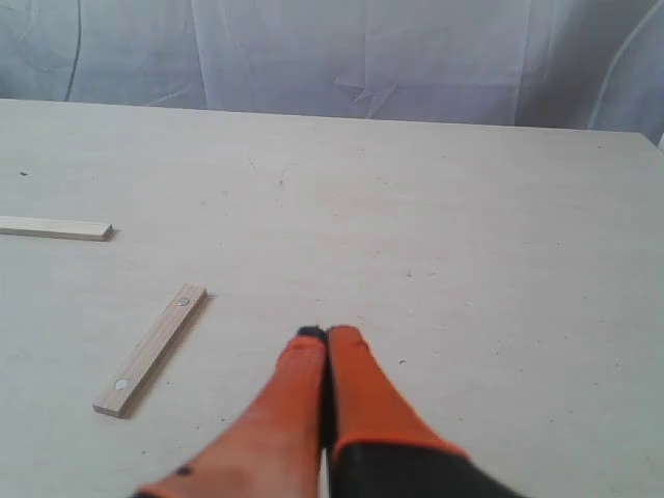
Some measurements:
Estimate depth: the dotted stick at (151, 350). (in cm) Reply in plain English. It's 34 cm away.
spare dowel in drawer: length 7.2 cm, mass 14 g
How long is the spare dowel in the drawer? The spare dowel is 7.2 cm long.
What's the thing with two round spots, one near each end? A flat wooden stick
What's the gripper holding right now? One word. Nothing
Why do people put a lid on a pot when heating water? It keeps the heat in so the water boils sooner.
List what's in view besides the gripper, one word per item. Sticks, table, sheet
